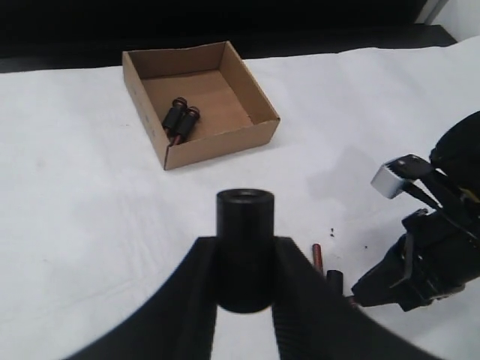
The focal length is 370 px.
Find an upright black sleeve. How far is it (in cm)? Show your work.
Location: (245, 243)
Opposite edges: (243, 188), (243, 313)
Size in the image = 313 − 188 = 125 px
True size ≈ 3.7 cm
Distance = focal length × true size / size in the image = 370 × 3.7 / 125 = 11.0 cm
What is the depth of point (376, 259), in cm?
43.3
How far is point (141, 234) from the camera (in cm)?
37.9
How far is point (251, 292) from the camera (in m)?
0.108
